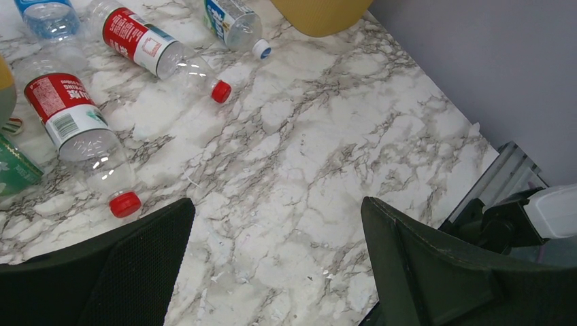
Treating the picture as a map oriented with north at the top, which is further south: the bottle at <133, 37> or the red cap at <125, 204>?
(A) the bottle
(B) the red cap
B
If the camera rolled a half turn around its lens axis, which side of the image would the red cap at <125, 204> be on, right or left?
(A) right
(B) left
A
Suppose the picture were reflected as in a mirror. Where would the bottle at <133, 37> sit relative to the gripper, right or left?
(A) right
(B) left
A
